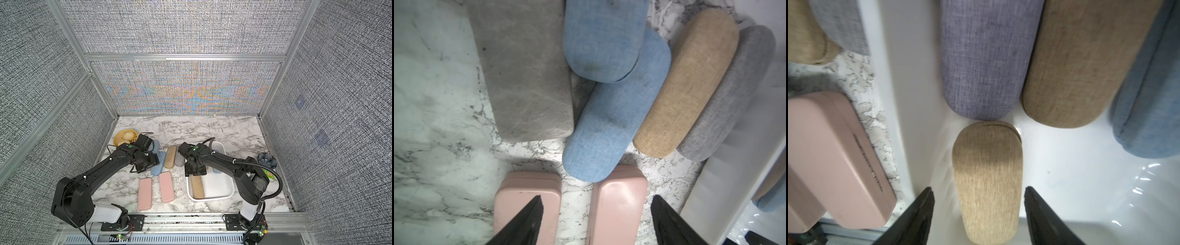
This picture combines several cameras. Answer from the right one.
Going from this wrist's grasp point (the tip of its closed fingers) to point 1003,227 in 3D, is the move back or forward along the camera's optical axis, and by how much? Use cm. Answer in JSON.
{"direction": "forward", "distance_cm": 4.8}

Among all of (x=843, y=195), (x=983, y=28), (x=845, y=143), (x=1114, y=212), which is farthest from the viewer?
(x=1114, y=212)

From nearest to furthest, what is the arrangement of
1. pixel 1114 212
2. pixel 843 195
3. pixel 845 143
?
pixel 845 143 < pixel 843 195 < pixel 1114 212

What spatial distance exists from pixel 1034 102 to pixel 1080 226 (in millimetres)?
196

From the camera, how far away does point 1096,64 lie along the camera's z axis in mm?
83

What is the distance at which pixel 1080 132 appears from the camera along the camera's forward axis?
139 millimetres

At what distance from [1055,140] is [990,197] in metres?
0.086

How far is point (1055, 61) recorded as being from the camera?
87 mm

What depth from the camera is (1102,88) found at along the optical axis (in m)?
0.088

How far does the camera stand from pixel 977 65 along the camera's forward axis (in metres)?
0.089

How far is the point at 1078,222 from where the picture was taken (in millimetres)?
186

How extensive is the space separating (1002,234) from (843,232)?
0.284 metres

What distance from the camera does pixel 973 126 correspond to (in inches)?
4.43

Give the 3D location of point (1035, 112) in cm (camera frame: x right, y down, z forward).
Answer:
(4.2, -0.5, 10.3)

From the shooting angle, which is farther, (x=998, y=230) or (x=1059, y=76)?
(x=998, y=230)

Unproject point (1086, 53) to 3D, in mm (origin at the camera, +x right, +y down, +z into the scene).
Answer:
(64, -37, 82)

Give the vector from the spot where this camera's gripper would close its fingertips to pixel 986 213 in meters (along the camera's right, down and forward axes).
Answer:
(0.006, 0.036, 0.041)

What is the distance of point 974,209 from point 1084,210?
0.495 feet

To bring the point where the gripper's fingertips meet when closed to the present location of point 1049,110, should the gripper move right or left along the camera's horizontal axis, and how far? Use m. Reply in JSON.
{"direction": "right", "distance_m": 0.050}

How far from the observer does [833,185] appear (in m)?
0.147

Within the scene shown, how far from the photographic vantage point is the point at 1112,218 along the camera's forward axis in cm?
17.6

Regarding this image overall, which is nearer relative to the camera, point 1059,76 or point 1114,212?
point 1059,76

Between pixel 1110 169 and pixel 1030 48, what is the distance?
0.163 m

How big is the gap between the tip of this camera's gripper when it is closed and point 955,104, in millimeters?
65

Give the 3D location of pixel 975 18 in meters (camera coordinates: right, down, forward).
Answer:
(-0.002, -0.054, 0.079)

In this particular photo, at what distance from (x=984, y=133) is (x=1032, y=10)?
0.080 meters

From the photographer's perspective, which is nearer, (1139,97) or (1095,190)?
(1139,97)
